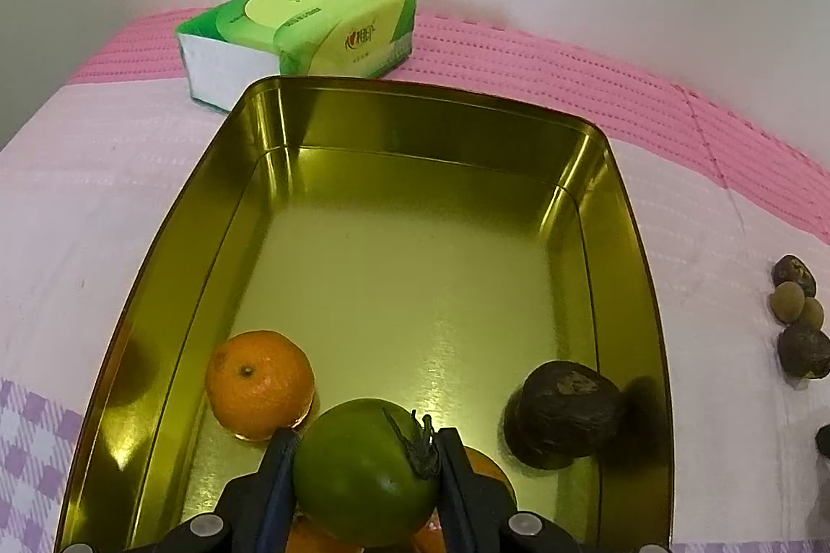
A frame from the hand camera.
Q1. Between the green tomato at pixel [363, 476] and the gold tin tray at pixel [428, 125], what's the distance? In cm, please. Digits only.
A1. 17.9

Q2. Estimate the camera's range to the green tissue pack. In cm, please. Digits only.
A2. 19.8

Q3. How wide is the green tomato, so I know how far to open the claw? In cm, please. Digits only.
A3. 3.4

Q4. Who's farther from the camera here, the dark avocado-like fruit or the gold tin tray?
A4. gold tin tray

